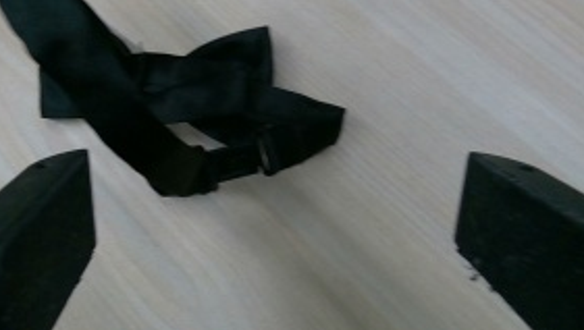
Of the spot at pixel (466,67) and the spot at pixel (493,243), the more remote from the camera is the spot at pixel (466,67).
Of the spot at pixel (7,291) and the spot at pixel (377,254), the more remote from the camera is the spot at pixel (377,254).
From the lens, the spot at pixel (489,299) is about 167 mm away.
Taking depth into account, the spot at pixel (350,162) and the spot at pixel (466,67) are 57 mm apart.
